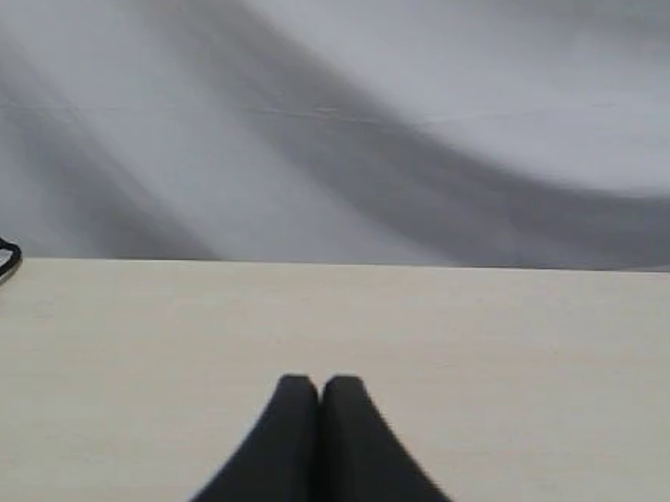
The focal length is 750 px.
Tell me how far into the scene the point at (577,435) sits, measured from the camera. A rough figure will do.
Somewhere near 19 in.
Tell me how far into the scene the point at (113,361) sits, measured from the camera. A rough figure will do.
Somewhere near 22 in.
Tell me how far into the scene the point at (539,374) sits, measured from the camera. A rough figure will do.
Somewhere near 22 in.
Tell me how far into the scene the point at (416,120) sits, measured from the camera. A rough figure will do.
Somewhere near 34 in.
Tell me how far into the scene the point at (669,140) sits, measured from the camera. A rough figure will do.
Somewhere near 34 in.
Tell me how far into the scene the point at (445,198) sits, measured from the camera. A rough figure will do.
Somewhere near 36 in.
